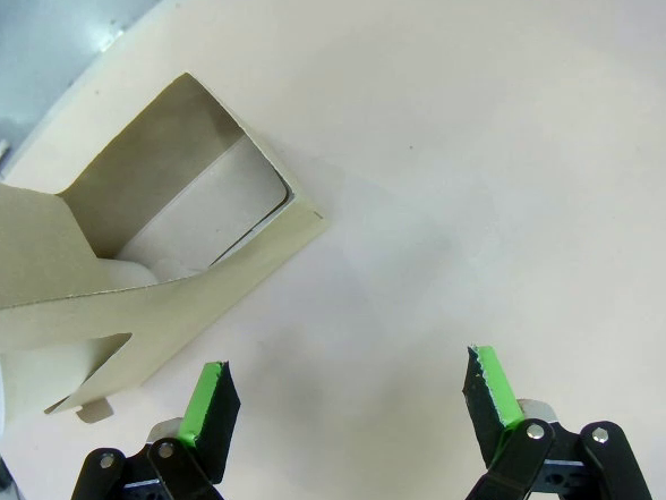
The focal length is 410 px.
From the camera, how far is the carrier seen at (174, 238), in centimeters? About 26.1cm from the camera.
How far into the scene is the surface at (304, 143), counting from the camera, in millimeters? Roughly 253mm from the viewpoint.
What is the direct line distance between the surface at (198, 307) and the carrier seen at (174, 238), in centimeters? Best guess: 8.2cm.
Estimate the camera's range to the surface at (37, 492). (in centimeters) I'd say 26.8cm.
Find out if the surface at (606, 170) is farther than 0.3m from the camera No.
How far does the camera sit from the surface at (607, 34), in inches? It's 8.8in away.
